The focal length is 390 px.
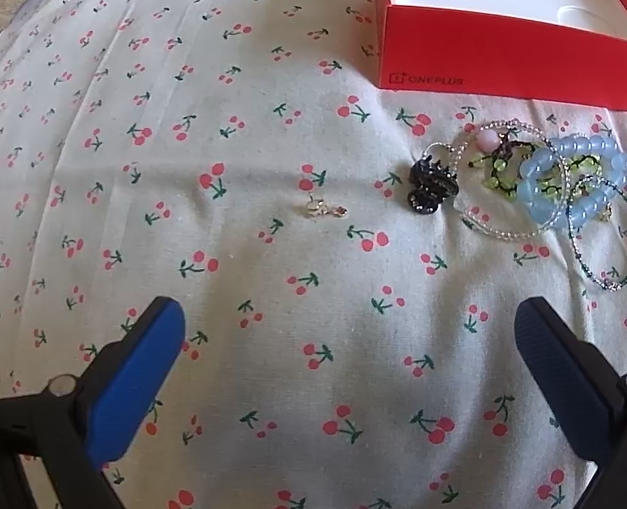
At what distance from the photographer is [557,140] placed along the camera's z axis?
0.581ft

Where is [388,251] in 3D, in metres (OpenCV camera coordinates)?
(0.032, -0.001, 0.168)

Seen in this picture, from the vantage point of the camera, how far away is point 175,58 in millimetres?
217

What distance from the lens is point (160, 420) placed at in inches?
6.01

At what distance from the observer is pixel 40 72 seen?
0.806 feet

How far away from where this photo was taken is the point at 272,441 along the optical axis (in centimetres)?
14.6

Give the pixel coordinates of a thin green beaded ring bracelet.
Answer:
(608, 245)

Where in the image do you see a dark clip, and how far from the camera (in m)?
(427,187), 0.175 m

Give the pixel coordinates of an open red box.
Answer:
(516,58)

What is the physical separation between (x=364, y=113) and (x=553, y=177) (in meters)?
0.10

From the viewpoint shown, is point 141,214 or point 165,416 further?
point 141,214

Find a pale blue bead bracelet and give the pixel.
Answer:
(580, 178)

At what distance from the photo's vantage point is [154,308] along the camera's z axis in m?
0.10

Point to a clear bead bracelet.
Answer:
(497,223)

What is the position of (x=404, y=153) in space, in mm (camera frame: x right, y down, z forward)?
(45, -49, 183)

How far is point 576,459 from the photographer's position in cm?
12.7

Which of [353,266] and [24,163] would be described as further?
[24,163]

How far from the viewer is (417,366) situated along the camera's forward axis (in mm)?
149

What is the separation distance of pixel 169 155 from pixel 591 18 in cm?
26.9

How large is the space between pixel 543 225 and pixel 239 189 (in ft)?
0.49

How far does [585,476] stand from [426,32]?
0.22 metres

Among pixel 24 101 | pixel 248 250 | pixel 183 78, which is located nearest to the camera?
pixel 248 250
